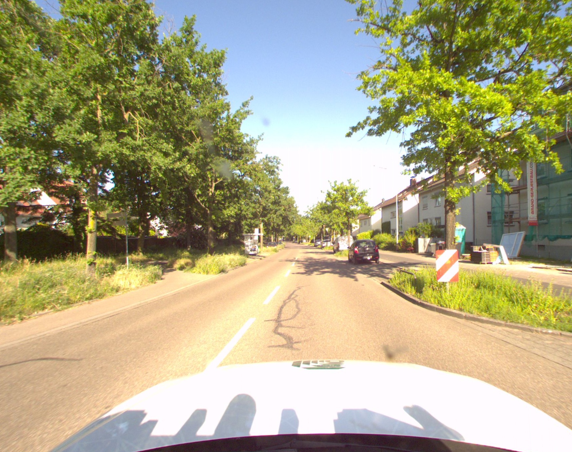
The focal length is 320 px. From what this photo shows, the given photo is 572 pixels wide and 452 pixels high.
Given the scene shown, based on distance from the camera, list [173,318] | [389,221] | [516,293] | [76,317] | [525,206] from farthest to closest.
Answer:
[389,221], [525,206], [76,317], [173,318], [516,293]

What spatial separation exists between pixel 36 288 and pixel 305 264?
13455 millimetres

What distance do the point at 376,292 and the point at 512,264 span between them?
9475 mm

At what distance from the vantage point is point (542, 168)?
17.2 m

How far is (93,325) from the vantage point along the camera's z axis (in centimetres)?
664

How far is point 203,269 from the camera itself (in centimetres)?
1626

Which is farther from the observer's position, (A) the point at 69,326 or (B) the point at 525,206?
(B) the point at 525,206

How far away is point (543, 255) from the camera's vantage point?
1840 cm

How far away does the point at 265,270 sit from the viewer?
55.9 ft

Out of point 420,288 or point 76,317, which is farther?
point 420,288

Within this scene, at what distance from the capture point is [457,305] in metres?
6.51

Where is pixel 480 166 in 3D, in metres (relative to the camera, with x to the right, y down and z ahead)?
(6.59, -1.97, 10.34)

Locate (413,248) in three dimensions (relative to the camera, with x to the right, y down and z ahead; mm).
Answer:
(11434, 1990, 27645)

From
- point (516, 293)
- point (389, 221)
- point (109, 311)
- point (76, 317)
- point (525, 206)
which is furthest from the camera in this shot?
point (389, 221)

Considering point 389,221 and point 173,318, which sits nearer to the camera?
point 173,318

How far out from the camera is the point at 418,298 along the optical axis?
292 inches

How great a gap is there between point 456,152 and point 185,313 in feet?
24.5

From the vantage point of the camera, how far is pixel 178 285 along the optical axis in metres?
12.3

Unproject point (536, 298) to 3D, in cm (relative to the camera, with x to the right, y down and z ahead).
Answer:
(495, 142, 586)

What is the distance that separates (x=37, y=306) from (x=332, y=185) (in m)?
26.0

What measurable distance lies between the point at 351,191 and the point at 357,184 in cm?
99

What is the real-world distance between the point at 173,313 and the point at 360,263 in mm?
14609

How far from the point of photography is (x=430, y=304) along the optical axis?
6.95 metres
